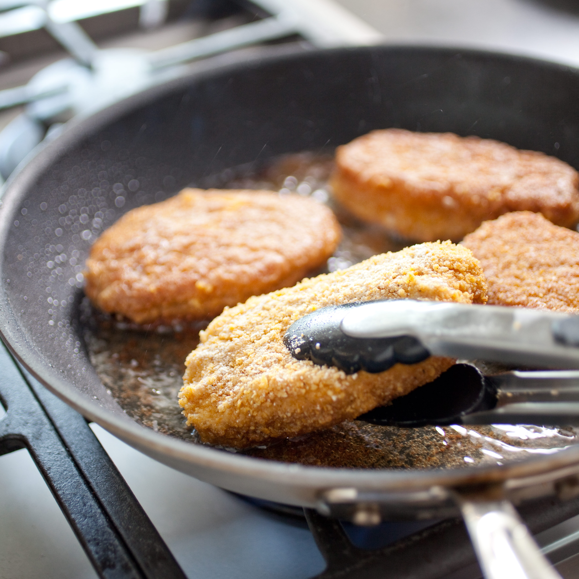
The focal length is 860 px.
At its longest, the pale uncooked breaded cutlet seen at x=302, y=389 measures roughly 12.3cm.
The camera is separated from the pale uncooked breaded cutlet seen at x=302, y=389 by 31.1cm.
